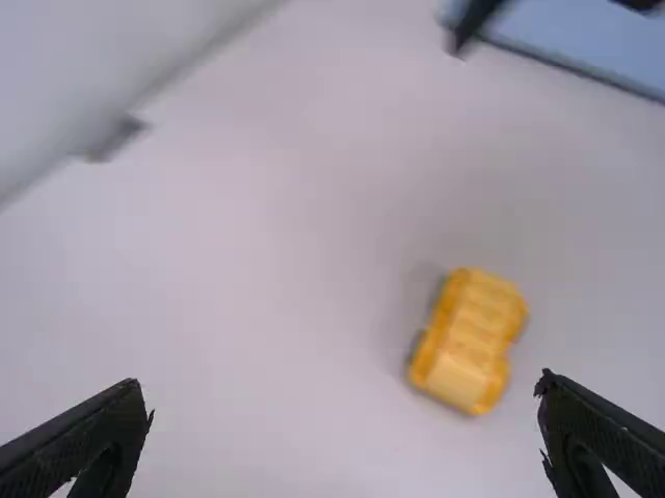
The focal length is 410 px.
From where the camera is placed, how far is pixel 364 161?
39.9 centimetres

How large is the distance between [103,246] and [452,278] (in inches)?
11.21

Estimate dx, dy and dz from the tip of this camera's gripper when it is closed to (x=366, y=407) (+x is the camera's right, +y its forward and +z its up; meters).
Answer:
(0.016, 0.179, -0.070)

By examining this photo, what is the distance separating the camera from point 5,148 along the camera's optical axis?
1.107 feet

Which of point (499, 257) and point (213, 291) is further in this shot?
point (499, 257)

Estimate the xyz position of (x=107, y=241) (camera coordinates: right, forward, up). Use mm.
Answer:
(-195, 336, 10)

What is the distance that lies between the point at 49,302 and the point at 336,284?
21.8 cm

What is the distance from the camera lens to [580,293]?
0.33 meters

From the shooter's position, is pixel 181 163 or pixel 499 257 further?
pixel 181 163

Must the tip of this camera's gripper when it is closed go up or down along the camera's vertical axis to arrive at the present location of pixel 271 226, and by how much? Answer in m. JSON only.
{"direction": "up", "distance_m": 0.057}

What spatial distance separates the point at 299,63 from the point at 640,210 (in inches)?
15.57

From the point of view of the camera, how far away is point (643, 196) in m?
0.39

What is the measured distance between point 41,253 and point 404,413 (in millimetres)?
311

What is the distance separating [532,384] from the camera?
11.33 inches

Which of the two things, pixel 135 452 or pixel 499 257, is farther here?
pixel 499 257

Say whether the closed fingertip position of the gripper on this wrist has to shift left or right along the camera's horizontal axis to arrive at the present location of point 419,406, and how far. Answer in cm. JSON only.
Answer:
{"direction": "right", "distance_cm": 5.3}

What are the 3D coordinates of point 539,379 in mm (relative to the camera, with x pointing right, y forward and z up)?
(142, 288, -91)

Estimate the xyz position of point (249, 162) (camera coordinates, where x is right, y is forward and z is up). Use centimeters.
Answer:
(-8.9, 39.2, 8.8)

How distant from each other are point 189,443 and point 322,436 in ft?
0.28

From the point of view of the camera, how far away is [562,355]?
0.30 meters

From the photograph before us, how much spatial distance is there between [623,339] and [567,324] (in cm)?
4.3

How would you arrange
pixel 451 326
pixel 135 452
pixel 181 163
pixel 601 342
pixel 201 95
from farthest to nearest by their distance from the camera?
pixel 201 95 → pixel 181 163 → pixel 601 342 → pixel 451 326 → pixel 135 452

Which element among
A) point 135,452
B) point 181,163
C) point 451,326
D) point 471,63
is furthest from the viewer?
point 471,63

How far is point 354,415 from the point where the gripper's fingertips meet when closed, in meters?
0.19

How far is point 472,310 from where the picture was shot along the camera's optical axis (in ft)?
0.90

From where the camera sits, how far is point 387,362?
29.1cm

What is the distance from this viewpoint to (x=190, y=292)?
314 mm
